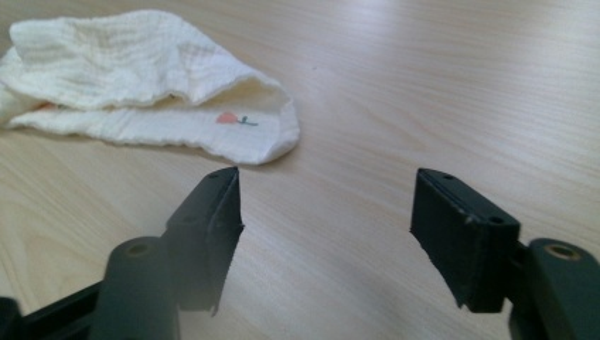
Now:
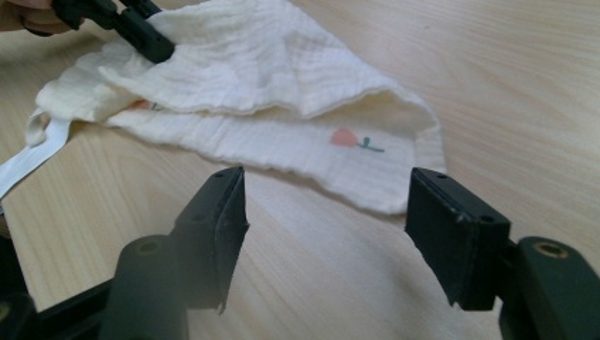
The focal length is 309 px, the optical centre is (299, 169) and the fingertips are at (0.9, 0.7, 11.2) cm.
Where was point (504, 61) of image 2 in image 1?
[374, 97]
